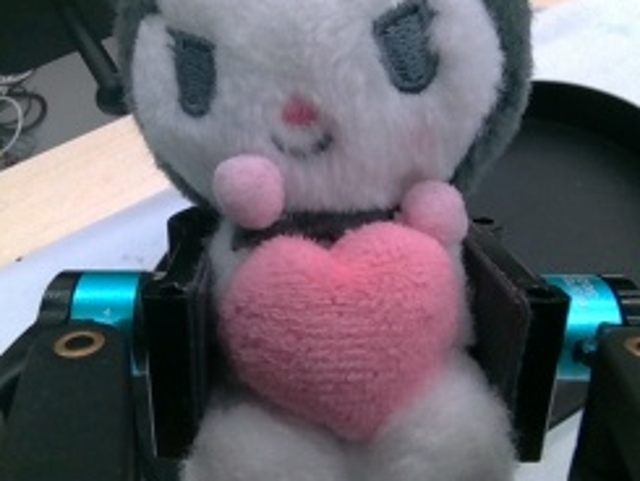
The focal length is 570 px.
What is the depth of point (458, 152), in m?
0.065
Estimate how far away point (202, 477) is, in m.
0.074
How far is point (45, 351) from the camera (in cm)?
7.0
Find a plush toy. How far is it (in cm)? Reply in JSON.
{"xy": [322, 24], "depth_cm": 5.8}
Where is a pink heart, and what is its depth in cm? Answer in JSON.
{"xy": [322, 362], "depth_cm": 6.6}
